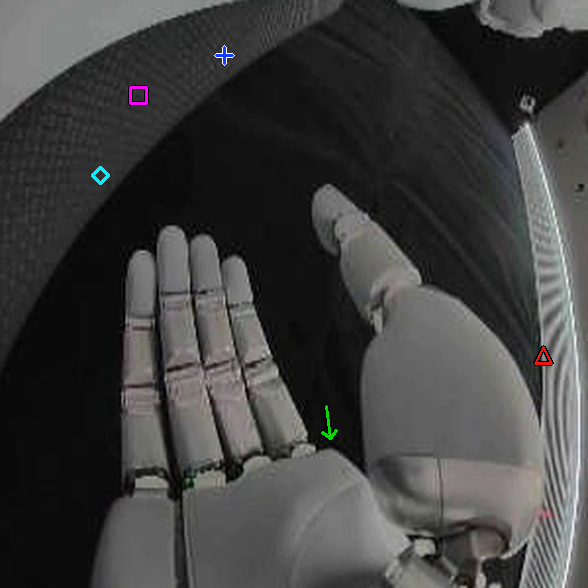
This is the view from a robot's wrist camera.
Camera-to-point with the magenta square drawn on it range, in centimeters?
The depth of the point with the magenta square drawn on it is 19.5 cm.
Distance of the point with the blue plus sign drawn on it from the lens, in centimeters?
The estimated depth of the point with the blue plus sign drawn on it from the camera is 29.0 cm.
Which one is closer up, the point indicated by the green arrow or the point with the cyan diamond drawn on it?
Of the point indicated by the green arrow and the point with the cyan diamond drawn on it, the shallower in depth is the point with the cyan diamond drawn on it.
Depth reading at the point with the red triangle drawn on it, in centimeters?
The camera is separated from the point with the red triangle drawn on it by 115.4 cm.
